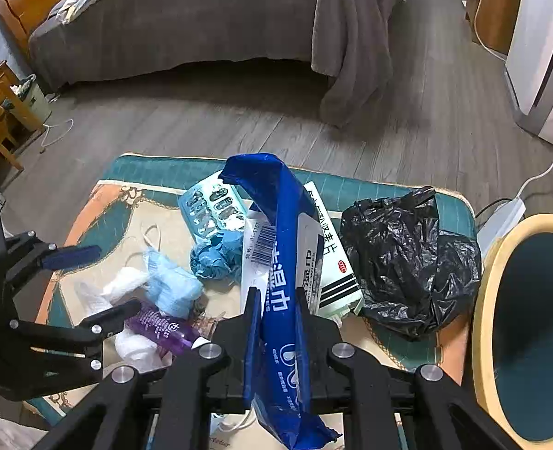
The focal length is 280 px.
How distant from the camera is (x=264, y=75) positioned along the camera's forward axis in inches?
33.79

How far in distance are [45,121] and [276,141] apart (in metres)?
1.454

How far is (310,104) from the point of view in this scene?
2.446ft

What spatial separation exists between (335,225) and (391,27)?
1250mm

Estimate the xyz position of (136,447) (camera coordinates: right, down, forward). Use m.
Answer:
(-0.036, 0.058, 0.050)

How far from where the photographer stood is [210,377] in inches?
2.79

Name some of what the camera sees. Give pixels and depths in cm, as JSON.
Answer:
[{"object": "blue wet-wipe pack", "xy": [280, 297], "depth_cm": 10.4}]

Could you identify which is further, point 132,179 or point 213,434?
point 132,179

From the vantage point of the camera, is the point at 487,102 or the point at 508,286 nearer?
the point at 508,286

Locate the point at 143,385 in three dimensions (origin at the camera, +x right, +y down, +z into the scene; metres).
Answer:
(-0.039, 0.046, 0.066)

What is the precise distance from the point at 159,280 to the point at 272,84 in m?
0.759

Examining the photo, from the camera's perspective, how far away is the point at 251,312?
0.100 metres

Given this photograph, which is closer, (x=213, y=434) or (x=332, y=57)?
(x=213, y=434)

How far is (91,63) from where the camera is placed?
95.3 centimetres

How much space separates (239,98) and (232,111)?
6.8 centimetres

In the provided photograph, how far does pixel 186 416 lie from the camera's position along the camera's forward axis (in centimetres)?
5.3

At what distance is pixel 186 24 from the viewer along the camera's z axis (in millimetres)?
648

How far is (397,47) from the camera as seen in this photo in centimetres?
88.4
